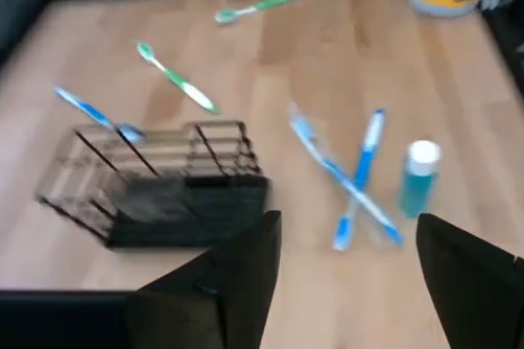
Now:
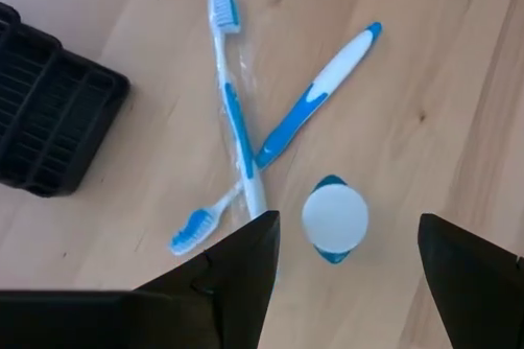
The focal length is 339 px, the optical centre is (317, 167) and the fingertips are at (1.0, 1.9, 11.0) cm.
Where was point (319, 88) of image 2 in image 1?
[370, 144]
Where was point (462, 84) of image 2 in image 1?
[437, 118]
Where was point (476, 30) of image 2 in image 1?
[427, 95]
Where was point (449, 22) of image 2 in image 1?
[413, 96]
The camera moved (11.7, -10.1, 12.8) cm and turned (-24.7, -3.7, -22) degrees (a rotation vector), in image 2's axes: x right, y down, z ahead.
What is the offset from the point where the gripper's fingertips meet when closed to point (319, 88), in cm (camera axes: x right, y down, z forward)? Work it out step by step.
Same point in image 1: (370, 144)
Lens distortion: small
Without the rotation = (370, 144) rotated by (24.7, 3.7, 22) degrees = (436, 16)
Disparity in x = 436 - 319 = 117 px
Pixels from centre = 436 - 317 = 119 px
Depth = (focal length * move right - pixels from centre * move ahead) / disparity = (339 * 11.7 - 119 * 12.8) / 117 = (3966.3 - 1523.2) / 117 = 2443.1 / 117 = 20.9 cm
Right of the camera = (x - centre x) * depth / focal length = (319 - 317) * 20.9 / 339 = 0.1 cm
Down from the camera = (y - centre y) * depth / focal length = (88 - 167) * 20.9 / 339 = -4.9 cm
From the fingertips = (right, down, depth) - fingertips = (0.1, -4.9, 20.9) - (1.0, 1.9, 11.0) = (-0.9, -6.8, 9.9) cm
Is that point where the fingertips would close? no
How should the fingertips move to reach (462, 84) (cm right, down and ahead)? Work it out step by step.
Same point in image 1: (437, 118)
Lens distortion: small
Without the rotation = (437, 118) rotated by (24.7, 3.7, 22) degrees = (523, 15)
Disparity in y = 15 - 84 = -69 px
Pixels from centre = 15 - 167 = -152 px
Depth = (focal length * move down - pixels from centre * move ahead) / disparity = (339 * (-10.1) - (-152) * 12.8) / (-69) = (-3423.9 - (-1945.6)) / (-69) = -1478.3 / (-69) = 21.4 cm
Right of the camera = (x - centre x) * depth / focal length = (462 - 317) * 21.4 / 339 = 9.2 cm
Down from the camera = (y - centre y) * depth / focal length = (84 - 167) * 21.4 / 339 = -5.2 cm
From the fingertips = (right, down, depth) - fingertips = (9.2, -5.2, 21.4) - (1.0, 1.9, 11.0) = (8.2, -7.1, 10.4) cm
Is that point where the fingertips would close? no
